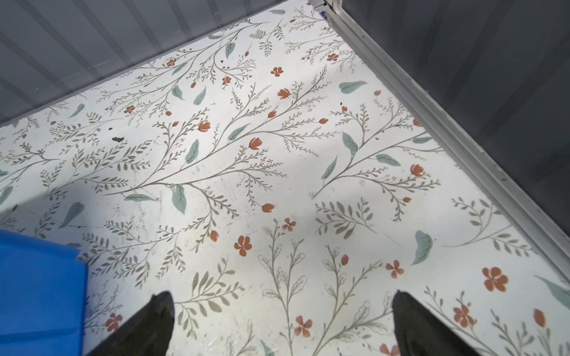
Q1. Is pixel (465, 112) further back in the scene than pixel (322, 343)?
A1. yes

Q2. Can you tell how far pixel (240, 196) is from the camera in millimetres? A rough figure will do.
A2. 227 mm

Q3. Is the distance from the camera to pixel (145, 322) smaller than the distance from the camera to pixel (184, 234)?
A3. yes

